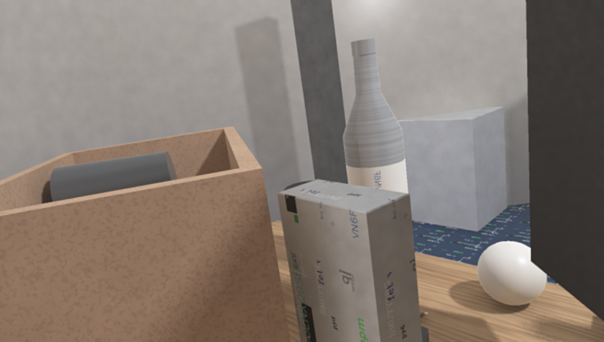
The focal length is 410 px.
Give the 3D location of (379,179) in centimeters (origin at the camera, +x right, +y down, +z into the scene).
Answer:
(9.5, 1.0, 50.1)

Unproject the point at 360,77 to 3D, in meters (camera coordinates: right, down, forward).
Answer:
(0.072, -0.114, 0.499)

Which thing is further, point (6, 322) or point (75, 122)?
point (75, 122)

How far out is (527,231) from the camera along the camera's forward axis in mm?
2233

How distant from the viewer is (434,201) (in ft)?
8.074

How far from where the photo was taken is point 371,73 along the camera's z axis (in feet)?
1.628

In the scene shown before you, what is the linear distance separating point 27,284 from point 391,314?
0.673 feet

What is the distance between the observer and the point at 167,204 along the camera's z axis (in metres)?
0.227

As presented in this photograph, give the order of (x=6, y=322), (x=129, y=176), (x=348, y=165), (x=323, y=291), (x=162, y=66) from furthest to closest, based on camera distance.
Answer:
1. (x=162, y=66)
2. (x=348, y=165)
3. (x=129, y=176)
4. (x=323, y=291)
5. (x=6, y=322)

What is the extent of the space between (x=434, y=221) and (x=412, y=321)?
2.356 metres

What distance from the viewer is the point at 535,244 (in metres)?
0.367

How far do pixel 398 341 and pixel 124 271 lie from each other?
17.0 cm

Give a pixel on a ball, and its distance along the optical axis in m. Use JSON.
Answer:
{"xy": [510, 273], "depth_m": 0.412}

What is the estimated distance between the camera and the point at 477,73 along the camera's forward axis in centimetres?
246.1

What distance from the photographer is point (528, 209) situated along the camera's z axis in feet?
8.280

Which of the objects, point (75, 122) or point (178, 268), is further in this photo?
point (75, 122)

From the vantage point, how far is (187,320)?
24.2cm

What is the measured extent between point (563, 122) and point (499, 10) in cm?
245.4
